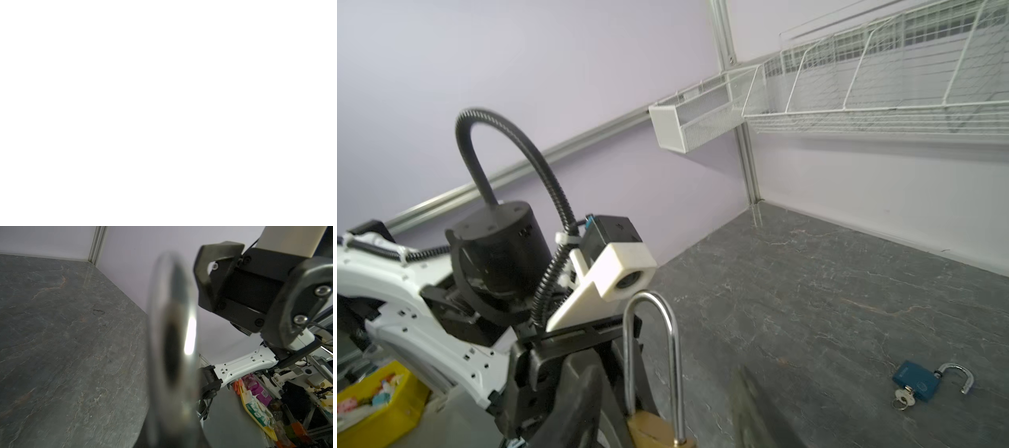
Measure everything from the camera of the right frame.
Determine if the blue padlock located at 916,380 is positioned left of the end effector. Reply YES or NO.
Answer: NO.
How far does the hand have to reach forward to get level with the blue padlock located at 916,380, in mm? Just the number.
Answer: 164
